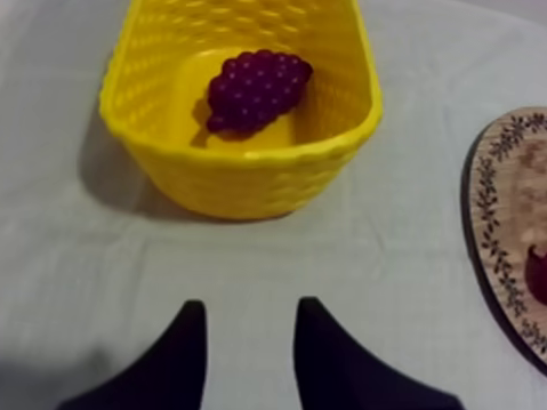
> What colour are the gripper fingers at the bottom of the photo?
The gripper fingers are black.
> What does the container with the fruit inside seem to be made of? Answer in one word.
Plastic
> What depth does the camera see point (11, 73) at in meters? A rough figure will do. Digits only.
0.42
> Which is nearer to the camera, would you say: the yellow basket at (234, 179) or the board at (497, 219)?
yellow basket
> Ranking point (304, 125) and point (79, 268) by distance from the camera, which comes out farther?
point (304, 125)
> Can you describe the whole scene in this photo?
A yellow basket holding a bunch of dark purple grapes sits on a pale cloth-like surface. At the right edge is part of a round board with a dark leafy border and a dark red object on it. Two black gripper fingers reach in from the bottom.
